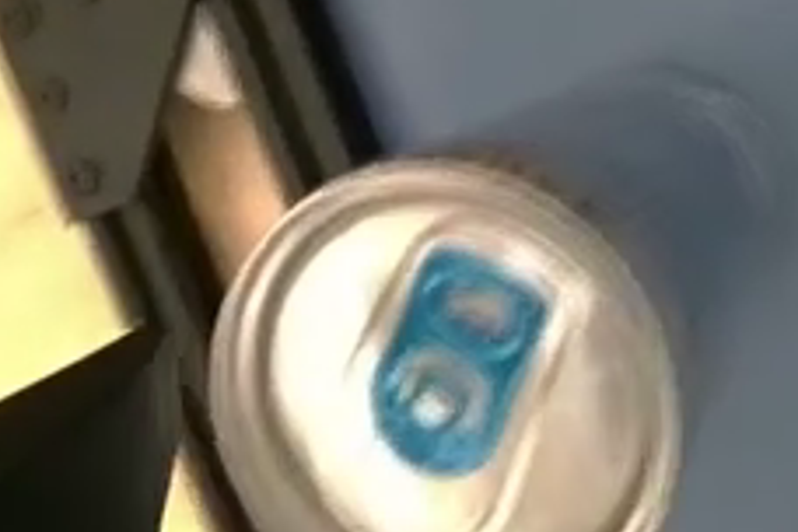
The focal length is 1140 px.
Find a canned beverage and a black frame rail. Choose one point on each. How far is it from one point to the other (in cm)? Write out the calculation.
Canned beverage: at (470, 299), depth ≈ 12.7 cm
Black frame rail: at (89, 12), depth ≈ 26.9 cm
Difference in the image plane ≈ 10.3 cm
Depth difference = 26.9 − 12.7 = 14.2 cm
Straight-line distance = √(difference in the image plane² + depth difference²) = √(10.3² + 14.2²) = 17.5 cm
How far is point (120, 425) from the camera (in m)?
0.091
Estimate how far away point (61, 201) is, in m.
0.275
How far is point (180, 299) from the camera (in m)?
0.275
